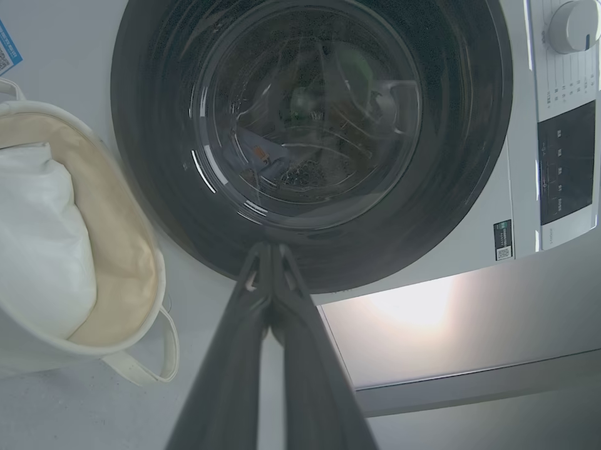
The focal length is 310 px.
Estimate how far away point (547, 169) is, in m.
0.405
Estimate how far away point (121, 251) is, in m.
0.487
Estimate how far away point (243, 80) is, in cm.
42.3
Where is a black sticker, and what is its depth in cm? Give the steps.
Location: (502, 240)
Opposite edges: (502, 221), (504, 259)
Size in the image = √((504 − 502)² + (259 − 221)²) = 38 px
Actual size ≈ 5.7 cm
Distance from the camera = focal length × actual size ÷ size in the image = 310 × 5.7 ÷ 38 = 46.5 cm
